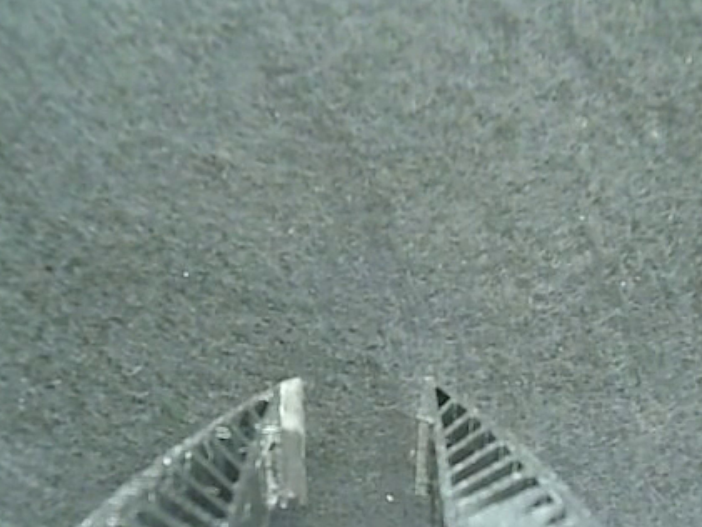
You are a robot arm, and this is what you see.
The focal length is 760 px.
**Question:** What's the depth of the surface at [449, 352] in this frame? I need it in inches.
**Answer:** 5.0 inches

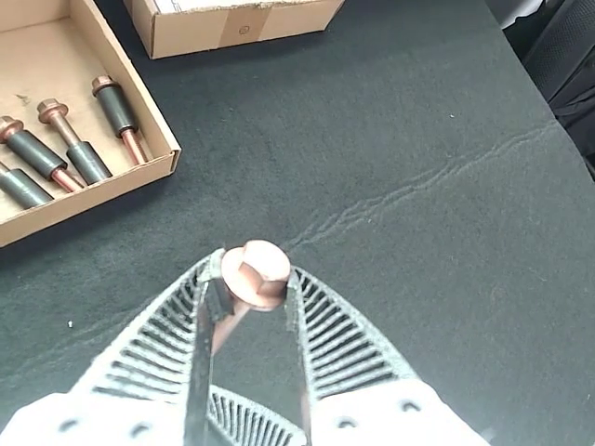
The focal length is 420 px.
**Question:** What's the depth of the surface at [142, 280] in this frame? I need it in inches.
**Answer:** 10.9 inches

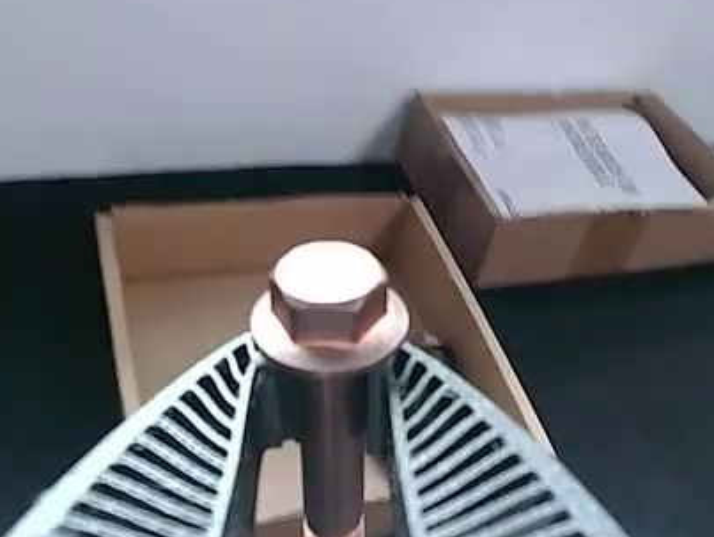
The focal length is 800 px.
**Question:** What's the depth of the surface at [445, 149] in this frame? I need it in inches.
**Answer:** 16.6 inches

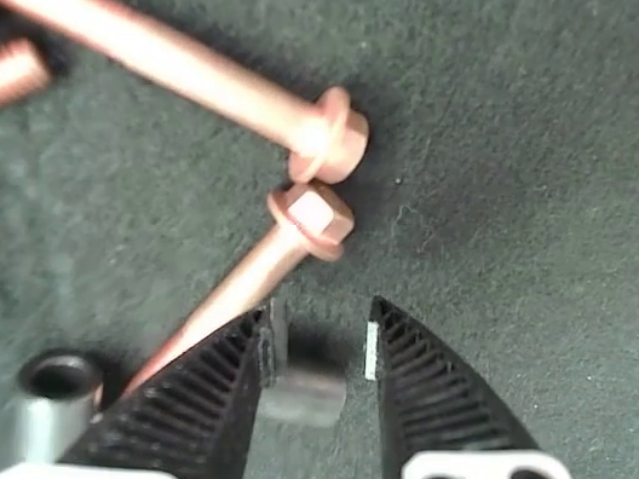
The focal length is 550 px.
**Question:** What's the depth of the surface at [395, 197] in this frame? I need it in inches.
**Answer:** 5.4 inches

